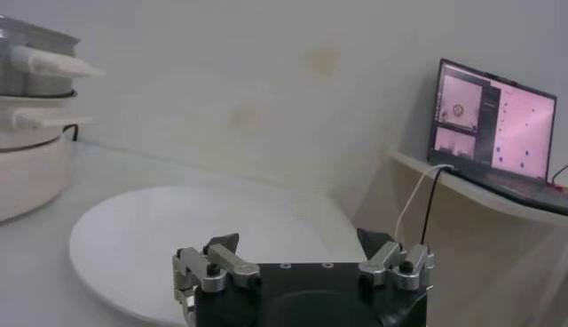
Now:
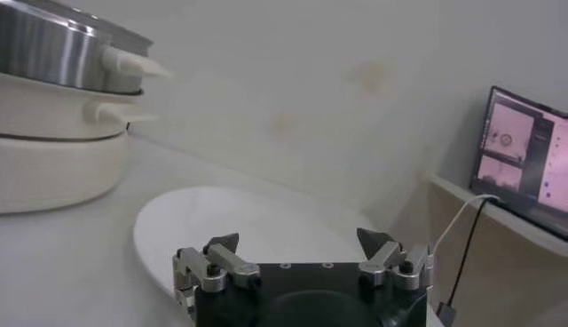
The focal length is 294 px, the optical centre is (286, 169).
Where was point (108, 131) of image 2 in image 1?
[39, 138]
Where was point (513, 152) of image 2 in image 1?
[466, 121]
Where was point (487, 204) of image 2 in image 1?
[442, 173]
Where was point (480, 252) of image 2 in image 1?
[445, 221]
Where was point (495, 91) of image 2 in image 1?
[444, 64]
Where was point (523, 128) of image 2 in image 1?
[472, 97]
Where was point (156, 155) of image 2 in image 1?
[109, 161]
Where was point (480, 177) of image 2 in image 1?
[437, 148]
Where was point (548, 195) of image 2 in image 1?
[500, 159]
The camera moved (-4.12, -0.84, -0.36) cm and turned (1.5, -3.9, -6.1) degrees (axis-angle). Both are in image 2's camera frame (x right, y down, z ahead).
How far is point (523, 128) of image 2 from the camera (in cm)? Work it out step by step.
Same point in image 1: (472, 97)
Lens distortion: small
Without the rotation = (472, 97) rotated by (-1.5, 3.9, 6.1) degrees = (507, 124)
Shift in x = 507 - 523 = -16 px
Pixels from centre = 507 - 286 = 221 px
Depth = (focal length · move right - pixels from centre · move ahead) / shift = (294 · (-4.12) - 221 · (-0.36)) / (-16) = (-1211.28 - (-79.56)) / (-16) = -1131.72 / (-16) = 70.7 cm
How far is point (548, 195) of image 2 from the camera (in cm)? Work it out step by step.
Same point in image 1: (500, 159)
Lens distortion: small
Without the rotation = (500, 159) rotated by (-1.5, 3.9, 6.1) degrees = (532, 192)
Shift in x = 532 - 548 = -16 px
Pixels from centre = 532 - 286 = 246 px
Depth = (focal length · move right - pixels from centre · move ahead) / shift = (294 · (-4.12) - 246 · (-0.36)) / (-16) = (-1211.28 - (-88.56)) / (-16) = -1122.72 / (-16) = 70.2 cm
